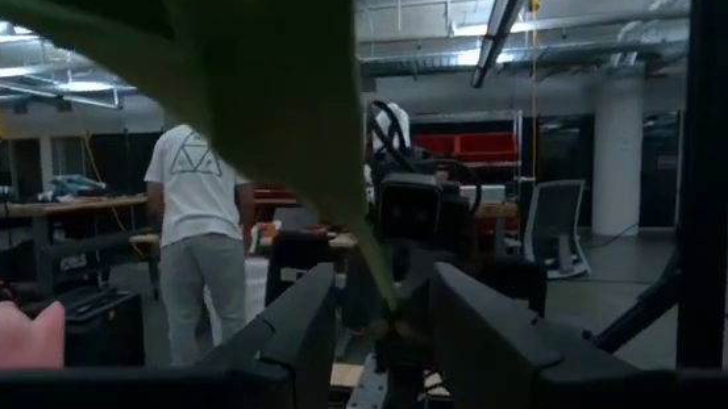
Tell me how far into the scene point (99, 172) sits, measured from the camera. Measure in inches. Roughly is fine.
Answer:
Point (99, 172) sits about 172 inches away.
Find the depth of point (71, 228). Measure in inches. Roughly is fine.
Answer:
Maybe 130 inches.
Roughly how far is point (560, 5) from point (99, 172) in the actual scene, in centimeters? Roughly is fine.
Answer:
488 centimeters or so.
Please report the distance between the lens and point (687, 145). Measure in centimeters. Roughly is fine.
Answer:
Looks like 50 centimeters.
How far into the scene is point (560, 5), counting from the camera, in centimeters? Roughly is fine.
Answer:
Somewhere near 407 centimeters.
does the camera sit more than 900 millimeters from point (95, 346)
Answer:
yes
